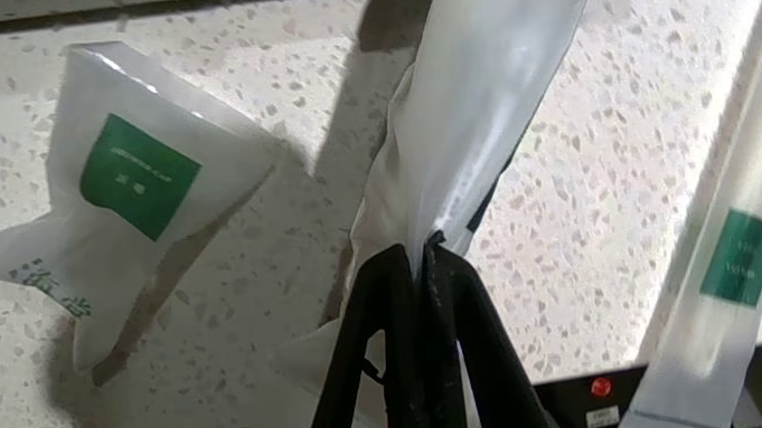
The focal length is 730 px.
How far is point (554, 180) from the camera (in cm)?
23.7
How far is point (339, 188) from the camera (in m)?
0.236
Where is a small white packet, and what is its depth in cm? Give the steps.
Location: (161, 155)
Opposite edges: (17, 282), (191, 85)
Size in pixels = √((191 - 17)² + (282 - 85)²) = 263 px
Real size ≈ 7.7 cm
Depth = focal length · real size / size in pixels = 730 · 7.7 / 263 = 21.4 cm
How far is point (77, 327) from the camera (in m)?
0.198
